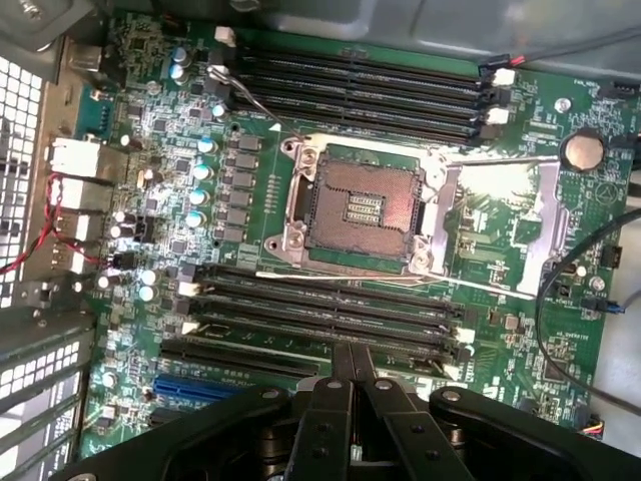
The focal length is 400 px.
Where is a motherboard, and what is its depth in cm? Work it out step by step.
Pixel: (395, 217)
Edge pixels: (88, 231), (535, 291)
Size in the image = √((535 − 88)² + (291 − 231)²) = 451 px
Actual size ≈ 22.7 cm
Distance from the camera = focal length × actual size / size in the image = 400 × 22.7 / 451 = 20.1 cm
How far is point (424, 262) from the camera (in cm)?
21.6
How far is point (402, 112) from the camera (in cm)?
21.6
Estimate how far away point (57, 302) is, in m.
0.217
